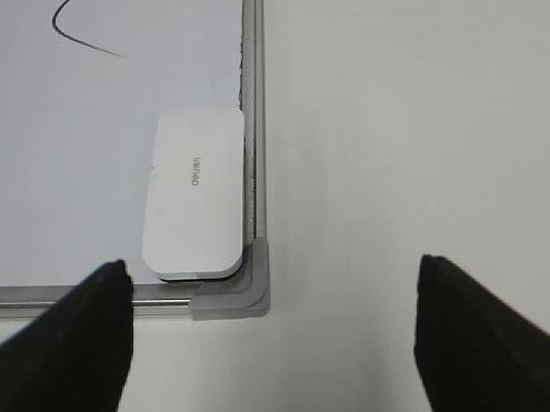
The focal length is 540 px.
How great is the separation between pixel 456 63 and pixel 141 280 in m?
0.304

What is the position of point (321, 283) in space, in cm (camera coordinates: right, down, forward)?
(2.9, 4.9, 34.5)

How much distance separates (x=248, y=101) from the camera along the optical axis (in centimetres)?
41.7

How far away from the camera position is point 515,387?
0.080m

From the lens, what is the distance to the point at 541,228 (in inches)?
14.26

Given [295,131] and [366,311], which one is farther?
[295,131]

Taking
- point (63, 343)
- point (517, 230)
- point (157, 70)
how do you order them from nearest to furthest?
point (63, 343) < point (517, 230) < point (157, 70)

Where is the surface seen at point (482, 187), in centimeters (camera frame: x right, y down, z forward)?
(14.5, -1.3, 38.1)

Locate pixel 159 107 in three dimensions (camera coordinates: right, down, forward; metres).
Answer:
(-0.089, -0.077, 0.419)

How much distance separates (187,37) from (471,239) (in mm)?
283

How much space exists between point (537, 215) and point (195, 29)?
30.9 cm

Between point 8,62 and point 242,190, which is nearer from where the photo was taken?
point 242,190

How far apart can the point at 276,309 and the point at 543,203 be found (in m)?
0.196

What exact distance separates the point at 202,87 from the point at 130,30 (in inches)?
3.80

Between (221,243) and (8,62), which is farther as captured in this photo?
(8,62)

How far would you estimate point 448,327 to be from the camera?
0.340ft

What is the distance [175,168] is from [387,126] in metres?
0.165

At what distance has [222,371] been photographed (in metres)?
0.317

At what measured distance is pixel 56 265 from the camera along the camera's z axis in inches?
13.68

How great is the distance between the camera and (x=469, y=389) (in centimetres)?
9.7

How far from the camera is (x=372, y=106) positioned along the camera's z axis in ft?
1.390

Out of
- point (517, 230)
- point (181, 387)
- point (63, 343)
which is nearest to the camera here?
point (63, 343)

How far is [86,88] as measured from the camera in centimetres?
43.1
